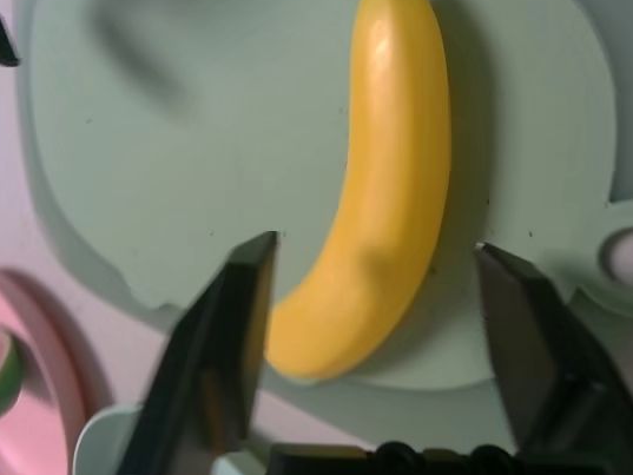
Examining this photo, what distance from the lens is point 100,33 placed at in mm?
236

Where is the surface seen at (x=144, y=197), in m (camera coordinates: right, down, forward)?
(-0.087, -0.020, 0.240)

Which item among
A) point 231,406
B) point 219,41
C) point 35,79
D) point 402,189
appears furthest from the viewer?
point 35,79

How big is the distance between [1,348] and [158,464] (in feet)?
1.079

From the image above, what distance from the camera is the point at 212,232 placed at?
21.7 centimetres

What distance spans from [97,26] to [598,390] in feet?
0.858

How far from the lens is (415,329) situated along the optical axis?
0.551 feet

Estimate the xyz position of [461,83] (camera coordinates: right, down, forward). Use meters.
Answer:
(0.045, -0.048, 0.142)

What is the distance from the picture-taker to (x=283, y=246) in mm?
195

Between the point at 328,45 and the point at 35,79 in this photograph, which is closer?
the point at 328,45

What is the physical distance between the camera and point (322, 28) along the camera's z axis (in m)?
0.166

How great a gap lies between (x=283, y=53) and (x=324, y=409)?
0.147 metres

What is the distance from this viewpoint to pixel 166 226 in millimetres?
235

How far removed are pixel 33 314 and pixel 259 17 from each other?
0.236 metres

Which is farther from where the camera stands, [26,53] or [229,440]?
[26,53]

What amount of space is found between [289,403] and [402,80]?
5.88 inches

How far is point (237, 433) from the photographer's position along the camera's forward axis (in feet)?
0.291

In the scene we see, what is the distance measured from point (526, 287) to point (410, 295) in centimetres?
5.8

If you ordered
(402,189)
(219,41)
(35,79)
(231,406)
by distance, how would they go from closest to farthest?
(231,406) < (402,189) < (219,41) < (35,79)

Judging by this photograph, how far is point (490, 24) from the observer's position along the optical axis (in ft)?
0.436

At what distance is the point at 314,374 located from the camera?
17.1 cm

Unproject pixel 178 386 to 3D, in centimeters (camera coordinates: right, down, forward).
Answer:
(-2.2, 2.4, 7.6)

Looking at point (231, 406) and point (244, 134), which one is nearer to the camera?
point (231, 406)
